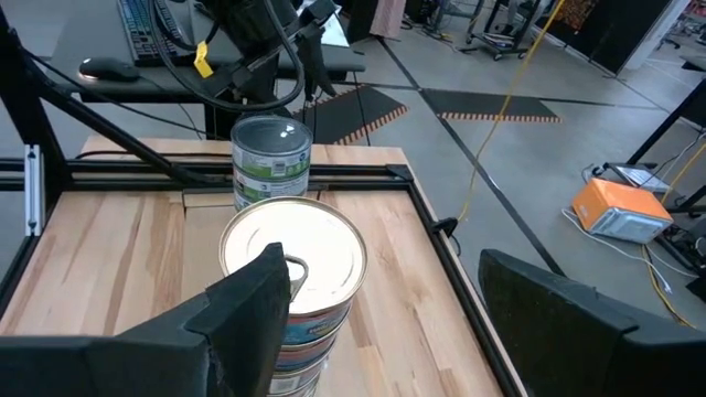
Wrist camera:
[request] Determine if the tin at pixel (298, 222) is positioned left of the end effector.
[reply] yes
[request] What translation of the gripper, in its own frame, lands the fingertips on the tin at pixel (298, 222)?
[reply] left: 4.8 centimetres, down: 3.6 centimetres, forward: 11.0 centimetres
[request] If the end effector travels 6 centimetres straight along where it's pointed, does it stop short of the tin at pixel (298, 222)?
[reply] yes
